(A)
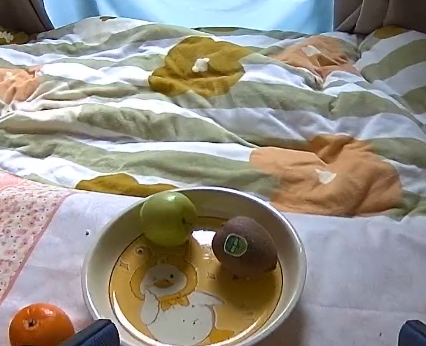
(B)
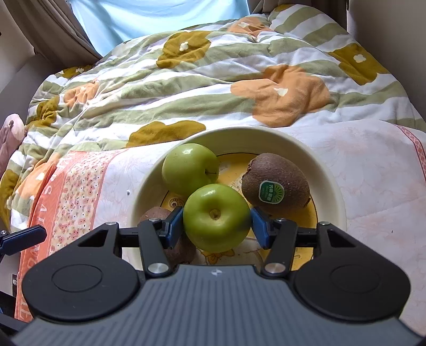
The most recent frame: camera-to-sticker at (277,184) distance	0.15 meters
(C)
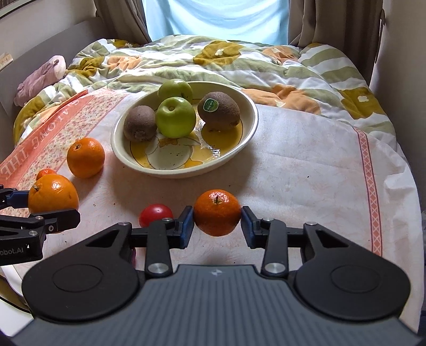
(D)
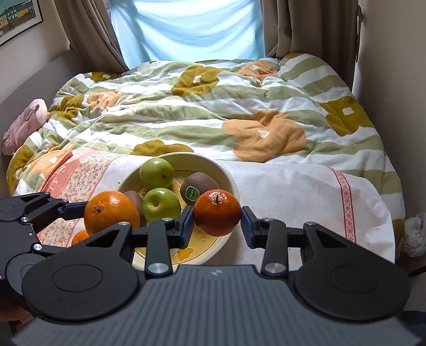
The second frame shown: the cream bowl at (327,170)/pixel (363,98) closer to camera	the cream bowl at (327,170)
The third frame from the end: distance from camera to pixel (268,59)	0.57 meters
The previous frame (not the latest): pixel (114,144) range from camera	0.23 meters
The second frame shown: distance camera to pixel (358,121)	0.23 meters
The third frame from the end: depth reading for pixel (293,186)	0.15 meters
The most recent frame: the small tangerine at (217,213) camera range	0.13 meters
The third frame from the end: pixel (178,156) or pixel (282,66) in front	pixel (178,156)
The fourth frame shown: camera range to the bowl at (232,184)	0.27 meters
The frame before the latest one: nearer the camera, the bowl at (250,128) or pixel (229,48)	the bowl at (250,128)
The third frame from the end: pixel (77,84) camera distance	0.86 meters
